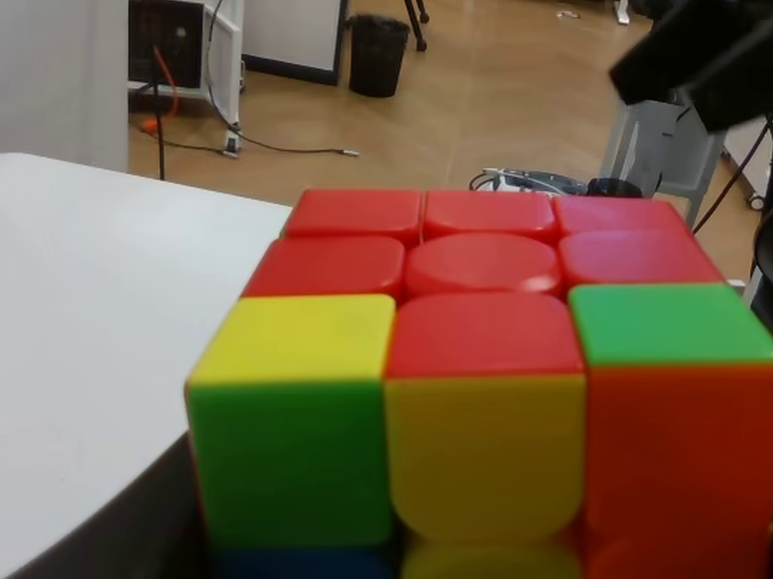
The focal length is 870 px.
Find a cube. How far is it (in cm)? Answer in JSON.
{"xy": [487, 385], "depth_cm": 7.7}
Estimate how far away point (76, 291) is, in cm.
61.6
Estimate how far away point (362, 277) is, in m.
0.10
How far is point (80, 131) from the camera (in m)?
1.06
